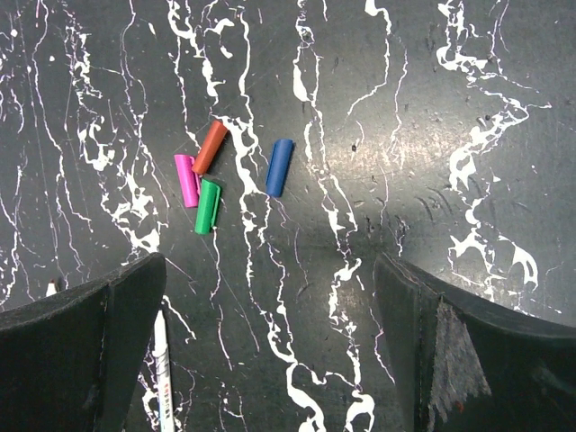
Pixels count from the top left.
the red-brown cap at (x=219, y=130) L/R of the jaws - Left.
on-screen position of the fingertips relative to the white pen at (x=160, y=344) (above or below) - Above.
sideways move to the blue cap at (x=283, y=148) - Right: 6 mm.
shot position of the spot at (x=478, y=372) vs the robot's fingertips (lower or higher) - Lower.
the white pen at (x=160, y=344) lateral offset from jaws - Left: 97 mm.
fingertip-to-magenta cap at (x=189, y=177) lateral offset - Left: 66 mm.
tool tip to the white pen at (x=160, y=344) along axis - 25 mm.
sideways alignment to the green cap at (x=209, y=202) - Left: 50 mm.
